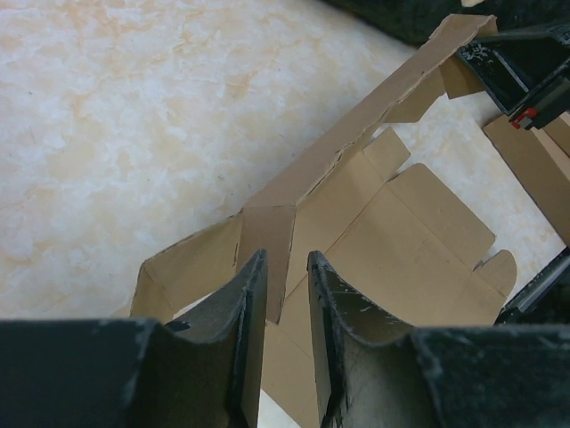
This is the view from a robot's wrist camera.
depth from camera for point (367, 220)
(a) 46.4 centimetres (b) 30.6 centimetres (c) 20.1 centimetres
a
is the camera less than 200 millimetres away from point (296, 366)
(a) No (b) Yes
a
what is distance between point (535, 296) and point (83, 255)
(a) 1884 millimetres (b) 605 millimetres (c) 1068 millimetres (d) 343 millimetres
b
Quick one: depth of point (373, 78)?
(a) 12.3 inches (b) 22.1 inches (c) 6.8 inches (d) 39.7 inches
b
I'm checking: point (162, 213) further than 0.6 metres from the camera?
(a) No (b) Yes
a
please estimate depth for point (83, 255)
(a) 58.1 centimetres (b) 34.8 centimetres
b
